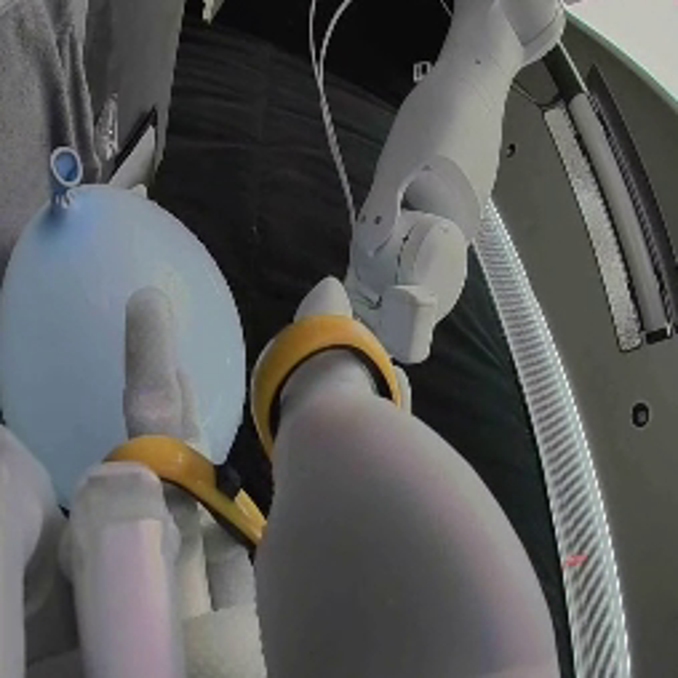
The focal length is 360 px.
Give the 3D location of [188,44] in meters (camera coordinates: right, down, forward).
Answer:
(-0.820, -1.478, 1.849)

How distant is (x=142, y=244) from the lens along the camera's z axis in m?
0.16

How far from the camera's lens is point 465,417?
4.340 ft

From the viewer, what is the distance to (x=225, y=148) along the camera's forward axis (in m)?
1.39

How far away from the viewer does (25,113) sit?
15.9cm

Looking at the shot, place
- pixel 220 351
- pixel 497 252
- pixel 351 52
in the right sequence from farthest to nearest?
pixel 351 52 > pixel 497 252 > pixel 220 351

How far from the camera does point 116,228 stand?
15.1cm

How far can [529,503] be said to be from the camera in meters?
1.32

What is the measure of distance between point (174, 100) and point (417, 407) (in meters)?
1.46

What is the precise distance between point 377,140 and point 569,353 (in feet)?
4.91

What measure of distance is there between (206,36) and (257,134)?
1.11 metres

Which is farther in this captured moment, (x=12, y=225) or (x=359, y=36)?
(x=359, y=36)

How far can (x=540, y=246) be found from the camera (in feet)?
5.64

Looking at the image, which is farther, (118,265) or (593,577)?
(593,577)

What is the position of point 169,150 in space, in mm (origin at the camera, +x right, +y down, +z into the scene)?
(-606, -598, 1224)

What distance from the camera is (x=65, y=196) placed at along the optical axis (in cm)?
12.9

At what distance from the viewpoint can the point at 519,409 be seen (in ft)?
5.18

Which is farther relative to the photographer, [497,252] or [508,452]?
[497,252]

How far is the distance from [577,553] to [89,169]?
5.604ft

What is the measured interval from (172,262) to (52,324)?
65 millimetres

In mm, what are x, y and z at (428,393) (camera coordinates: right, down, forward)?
(319, 148, 1267)

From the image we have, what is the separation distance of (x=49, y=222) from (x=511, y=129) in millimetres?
2432

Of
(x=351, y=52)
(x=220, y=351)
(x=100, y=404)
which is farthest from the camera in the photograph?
(x=351, y=52)
